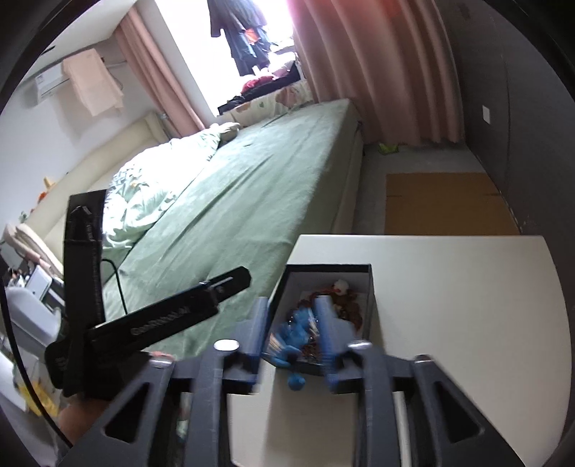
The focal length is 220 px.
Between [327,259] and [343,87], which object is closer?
[327,259]

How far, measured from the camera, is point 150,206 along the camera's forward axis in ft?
2.669

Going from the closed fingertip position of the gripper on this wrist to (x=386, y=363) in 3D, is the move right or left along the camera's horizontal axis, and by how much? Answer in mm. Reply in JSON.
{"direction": "right", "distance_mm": 35}

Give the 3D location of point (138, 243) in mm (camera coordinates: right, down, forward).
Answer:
(-616, -18, 748)

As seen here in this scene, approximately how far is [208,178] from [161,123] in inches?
65.56

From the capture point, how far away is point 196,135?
1331 mm

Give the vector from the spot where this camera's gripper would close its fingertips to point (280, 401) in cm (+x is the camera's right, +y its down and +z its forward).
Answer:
(-1.1, 13.1, 7.1)

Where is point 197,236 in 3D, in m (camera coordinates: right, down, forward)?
(-0.239, -0.028, 0.537)

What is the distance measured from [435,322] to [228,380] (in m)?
0.229

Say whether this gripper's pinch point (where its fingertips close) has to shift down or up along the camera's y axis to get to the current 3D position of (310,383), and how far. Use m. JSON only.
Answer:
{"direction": "down", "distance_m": 0.110}

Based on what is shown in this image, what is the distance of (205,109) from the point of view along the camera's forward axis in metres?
1.649

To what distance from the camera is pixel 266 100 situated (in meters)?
1.468

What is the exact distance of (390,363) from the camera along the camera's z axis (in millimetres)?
70

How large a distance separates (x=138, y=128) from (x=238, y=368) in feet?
8.470

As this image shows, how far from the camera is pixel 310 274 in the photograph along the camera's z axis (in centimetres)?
26.2

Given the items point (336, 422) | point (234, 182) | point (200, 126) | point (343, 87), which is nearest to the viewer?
point (336, 422)

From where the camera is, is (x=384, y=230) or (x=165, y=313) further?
(x=384, y=230)

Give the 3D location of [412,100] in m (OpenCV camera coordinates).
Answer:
(0.765, -0.925, 1.004)

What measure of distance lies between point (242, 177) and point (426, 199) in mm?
867

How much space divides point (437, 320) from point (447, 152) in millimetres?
1490

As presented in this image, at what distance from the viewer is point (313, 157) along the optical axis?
63.3cm

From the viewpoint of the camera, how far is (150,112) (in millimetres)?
1696

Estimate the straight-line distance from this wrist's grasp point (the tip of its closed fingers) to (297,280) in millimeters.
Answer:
147

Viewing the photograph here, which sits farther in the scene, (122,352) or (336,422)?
(336,422)

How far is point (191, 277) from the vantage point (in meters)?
0.420

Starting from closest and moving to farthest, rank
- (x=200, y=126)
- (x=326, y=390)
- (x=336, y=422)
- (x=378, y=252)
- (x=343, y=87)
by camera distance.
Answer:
(x=336, y=422), (x=326, y=390), (x=378, y=252), (x=343, y=87), (x=200, y=126)

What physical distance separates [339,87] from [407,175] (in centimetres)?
75.5
